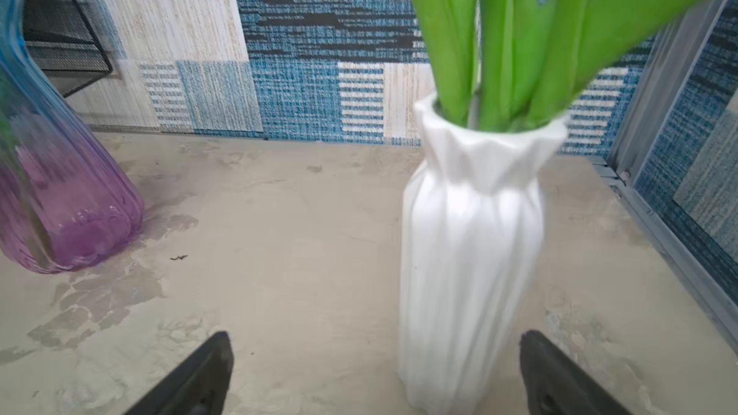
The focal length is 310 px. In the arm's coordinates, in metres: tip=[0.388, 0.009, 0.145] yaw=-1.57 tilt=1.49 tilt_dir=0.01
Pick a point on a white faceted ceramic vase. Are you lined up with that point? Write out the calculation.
White faceted ceramic vase: at (470, 261)
Spot straight below the gripper: below the picture
Error right in the picture ≈ 0.033 m
Error up in the picture ≈ 0.024 m
Picture right, in the arm's axes = (cos(yaw), sin(yaw)) = (cos(-1.57), sin(-1.57)) = (0.001, -1.000)
Picture up, in the arm's axes = (-sin(yaw), cos(yaw)) = (1.000, 0.001)
Move = error right · picture right + error up · picture up = 0.033 · (0.001, -1.000) + 0.024 · (1.000, 0.001) = (0.024, -0.033) m
New position = tip + move = (0.388, 0.009) + (0.024, -0.033) = (0.412, -0.024) m
Distance to move = √(0.024² + (-0.033)²) = 0.041 m
Lined up (within 0.02 m)? 0.041 ≥ 0.02, so no
